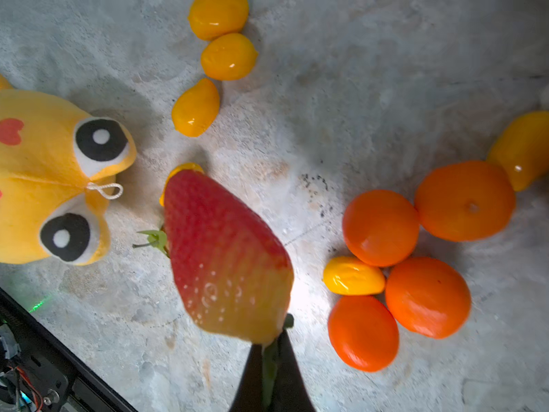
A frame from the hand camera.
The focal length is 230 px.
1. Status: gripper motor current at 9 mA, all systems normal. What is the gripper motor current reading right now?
The gripper motor current is 9 mA.
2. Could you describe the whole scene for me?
Several orange and yellow fruits are scattered on a grey, concrete-like surface, with a red and yellow strawberry at the gripper tip in the middle. A yellow plush toy with big round eyes lies at the left. Some dark equipment with wires shows in the bottom left corner.
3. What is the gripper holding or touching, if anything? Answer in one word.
Strawberry
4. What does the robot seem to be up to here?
It seems to be picking up or moving a piece of fruit.
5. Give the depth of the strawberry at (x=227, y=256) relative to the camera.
Measured from the camera, the strawberry at (x=227, y=256) is 7 centimetres away.
